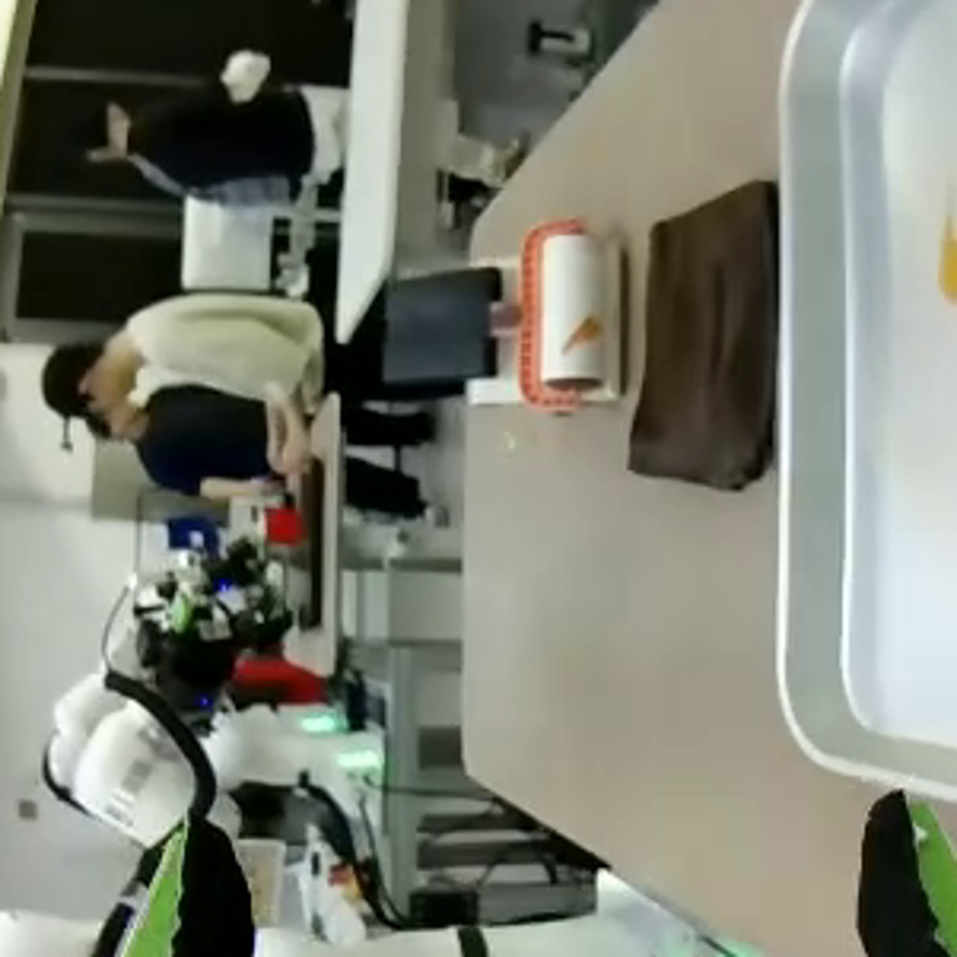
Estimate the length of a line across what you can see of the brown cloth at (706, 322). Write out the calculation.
Real size ≈ 16.2 cm
Opposite edges: (700, 484), (711, 201)
Size in the image = sqrt((711 - 700)^2 + (484 - 201)^2) = 283 px
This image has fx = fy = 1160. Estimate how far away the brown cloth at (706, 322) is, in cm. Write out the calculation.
Distance = focal length * real size / size in the image = 1160 * 16.2 / 283 = 66.4 cm
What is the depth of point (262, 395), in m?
2.619
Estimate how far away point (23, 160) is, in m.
5.515
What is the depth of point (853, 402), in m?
0.505
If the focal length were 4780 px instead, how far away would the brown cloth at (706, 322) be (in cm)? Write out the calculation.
Distance = focal length * real size / size in the image = 4780 * 16.2 / 283 = 273.6 cm
